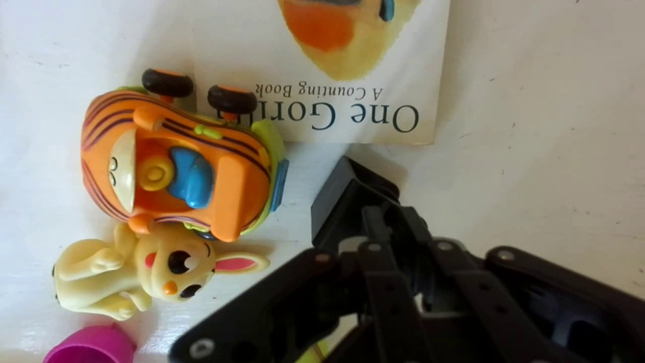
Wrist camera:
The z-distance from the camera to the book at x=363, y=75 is 233 mm.
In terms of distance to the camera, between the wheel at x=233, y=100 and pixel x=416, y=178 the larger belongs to pixel x=416, y=178.
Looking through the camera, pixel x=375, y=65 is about 232 mm away.
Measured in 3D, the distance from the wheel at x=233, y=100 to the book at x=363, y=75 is 83 mm.
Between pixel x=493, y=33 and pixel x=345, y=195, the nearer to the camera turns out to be pixel x=345, y=195.
